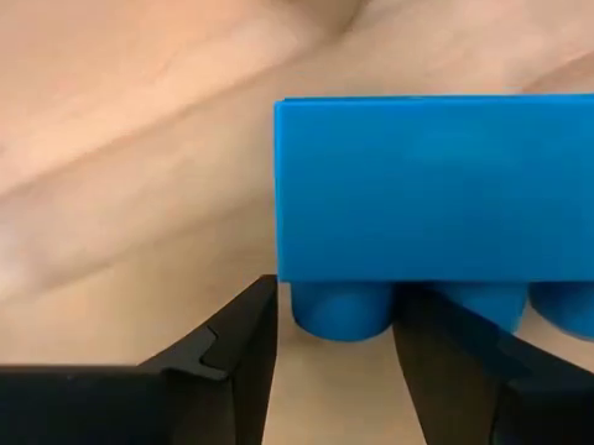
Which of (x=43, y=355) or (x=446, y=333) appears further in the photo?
(x=43, y=355)

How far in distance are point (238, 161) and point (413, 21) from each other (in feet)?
0.19

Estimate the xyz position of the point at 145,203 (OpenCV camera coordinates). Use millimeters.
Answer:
(-43, -5, 112)

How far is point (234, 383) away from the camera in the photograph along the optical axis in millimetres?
61

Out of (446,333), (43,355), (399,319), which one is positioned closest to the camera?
(446,333)

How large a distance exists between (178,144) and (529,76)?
93mm

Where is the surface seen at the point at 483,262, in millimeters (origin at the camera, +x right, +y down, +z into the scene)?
(38, 8, 82)

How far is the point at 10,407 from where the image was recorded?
0.04 metres

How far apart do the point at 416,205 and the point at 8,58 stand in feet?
0.36

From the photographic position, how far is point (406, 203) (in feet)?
0.26

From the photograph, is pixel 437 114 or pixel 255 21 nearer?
pixel 437 114

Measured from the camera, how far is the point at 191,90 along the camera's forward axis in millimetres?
105

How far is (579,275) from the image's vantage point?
0.08 meters

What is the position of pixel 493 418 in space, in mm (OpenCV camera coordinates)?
(30, 30, 61)

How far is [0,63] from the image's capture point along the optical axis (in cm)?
10.4

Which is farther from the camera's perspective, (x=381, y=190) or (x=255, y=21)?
(x=255, y=21)

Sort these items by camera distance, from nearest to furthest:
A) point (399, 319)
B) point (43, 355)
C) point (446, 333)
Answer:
point (446, 333), point (399, 319), point (43, 355)

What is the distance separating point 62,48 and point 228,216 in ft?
0.20

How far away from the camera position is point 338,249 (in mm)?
82

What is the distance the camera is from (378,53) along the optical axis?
0.336 feet

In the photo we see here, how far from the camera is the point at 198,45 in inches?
4.04

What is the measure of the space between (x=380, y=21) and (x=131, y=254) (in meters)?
0.09

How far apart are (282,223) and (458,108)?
0.04 m
